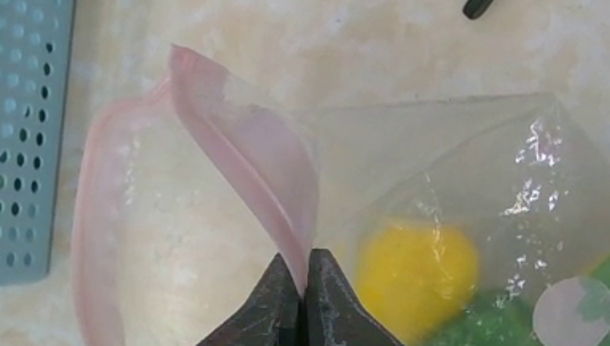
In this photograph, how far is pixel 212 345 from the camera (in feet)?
0.310

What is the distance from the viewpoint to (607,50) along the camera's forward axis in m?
0.356

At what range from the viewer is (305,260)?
134 mm

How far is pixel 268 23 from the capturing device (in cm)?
41.9

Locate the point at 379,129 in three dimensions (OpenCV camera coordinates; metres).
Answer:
(0.042, -0.024, 0.387)

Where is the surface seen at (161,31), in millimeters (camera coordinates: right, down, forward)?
(-92, -91, 442)

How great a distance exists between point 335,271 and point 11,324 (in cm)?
38.3

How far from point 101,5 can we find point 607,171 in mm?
330

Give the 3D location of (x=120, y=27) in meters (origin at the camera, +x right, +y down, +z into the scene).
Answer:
(-0.121, -0.095, 0.453)

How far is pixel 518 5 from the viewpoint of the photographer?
37.3 centimetres

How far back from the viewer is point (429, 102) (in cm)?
38.2

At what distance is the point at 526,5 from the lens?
37.2cm

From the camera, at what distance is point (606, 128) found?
351 mm

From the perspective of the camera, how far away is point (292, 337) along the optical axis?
10.1 cm

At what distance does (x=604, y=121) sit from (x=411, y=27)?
0.116 m
